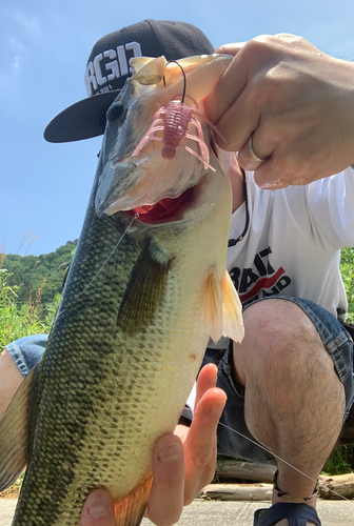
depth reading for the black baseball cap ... 0.665 m
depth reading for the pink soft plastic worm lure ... 0.328 m
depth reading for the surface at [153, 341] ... 0.371 m
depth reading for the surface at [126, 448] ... 0.376 m
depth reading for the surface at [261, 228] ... 0.606 m
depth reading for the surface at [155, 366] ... 0.370 m
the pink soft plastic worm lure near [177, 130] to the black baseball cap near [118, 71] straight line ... 0.384 m
